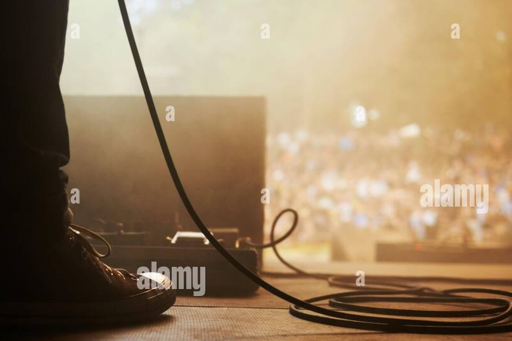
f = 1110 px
Measured from the camera, the stage monitor speaker is 2.38 meters away.
A straight line from the shoe sole near [66, 310] to the sneaker near [57, 286] would be 0.03 meters long.
The shoe sole near [66, 310] sits 1.39 meters from the camera.
